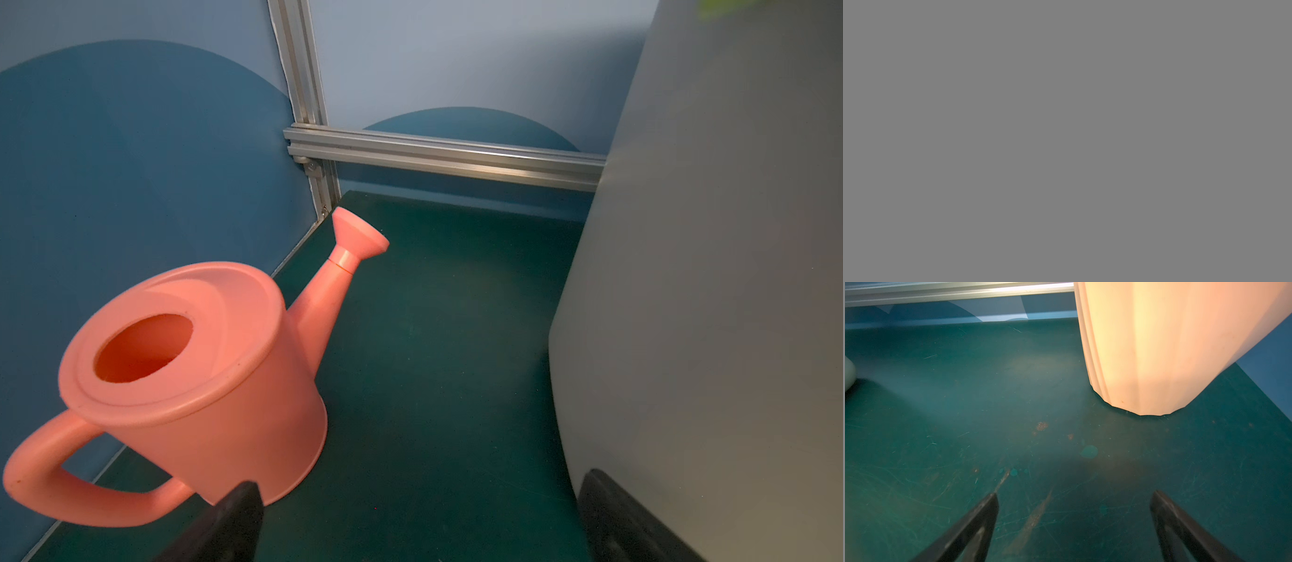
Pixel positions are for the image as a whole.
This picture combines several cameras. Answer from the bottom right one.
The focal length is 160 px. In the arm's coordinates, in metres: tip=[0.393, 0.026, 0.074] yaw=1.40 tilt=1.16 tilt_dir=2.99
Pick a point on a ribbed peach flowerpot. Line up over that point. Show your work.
Ribbed peach flowerpot: at (1159, 343)
Where the gripper would land: (1071, 517)
Offset right in the image ≈ 0.071 m
Offset up in the image ≈ 0.088 m
Image right, in the arm's axes = (cos(yaw), sin(yaw)) = (cos(1.40), sin(1.40)) = (0.170, 0.985)
Image up, in the arm's axes = (-sin(yaw), cos(yaw)) = (-0.985, 0.170)
Move = offset right × image right + offset up × image up = 0.071 × (0.170, 0.985) + 0.088 × (-0.985, 0.170) = (-0.075, 0.085) m
Goal = tip + move = (0.393, 0.026) + (-0.075, 0.085) = (0.318, 0.111) m
Distance to move = √((-0.075)² + 0.085²) = 0.113 m
Lined up to begin with (within 0.02 m)? 0.113 ≥ 0.02, so no
